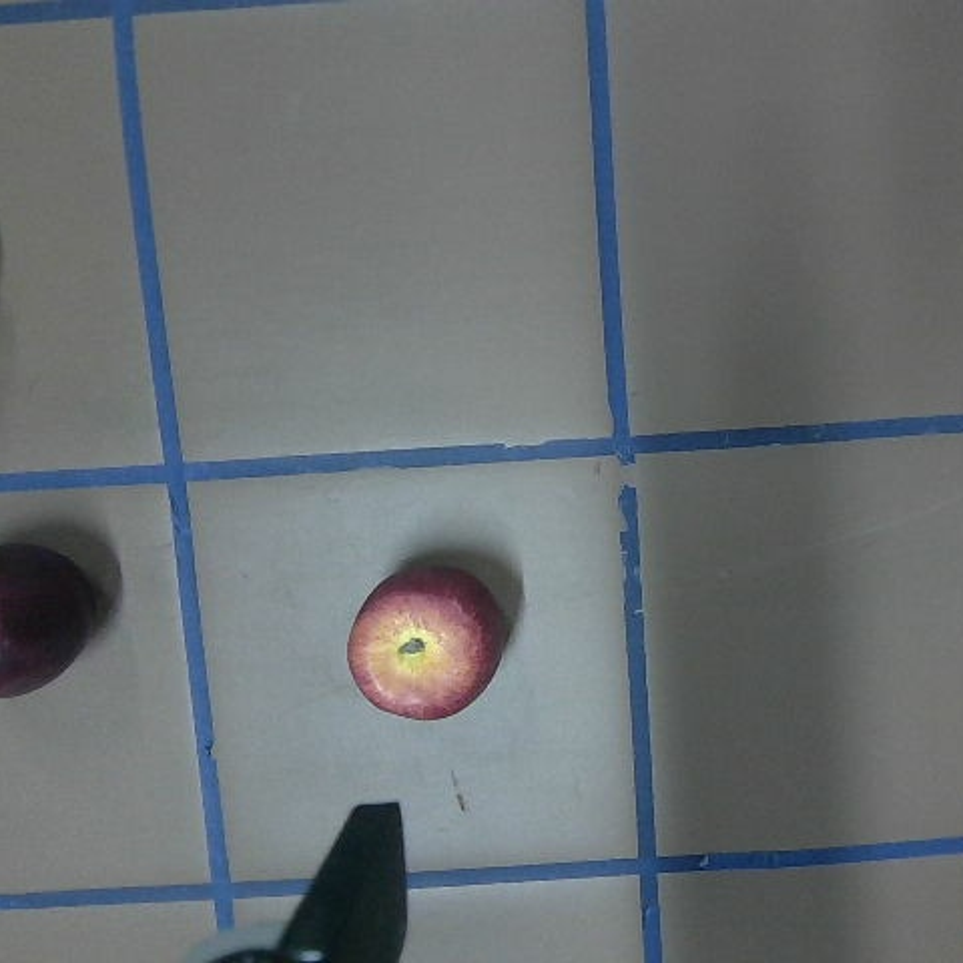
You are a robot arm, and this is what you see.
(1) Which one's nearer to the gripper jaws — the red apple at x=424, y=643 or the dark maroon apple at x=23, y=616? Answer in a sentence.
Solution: That would be the red apple.
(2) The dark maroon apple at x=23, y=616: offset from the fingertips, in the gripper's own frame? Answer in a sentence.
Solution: Shift 29.9 cm left, 3.9 cm down and 28.5 cm forward.
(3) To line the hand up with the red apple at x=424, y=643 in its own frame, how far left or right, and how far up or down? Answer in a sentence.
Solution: Aligning the claw with the red apple at x=424, y=643 in the gripper frame takes 10.4 cm left and 5.1 cm down.
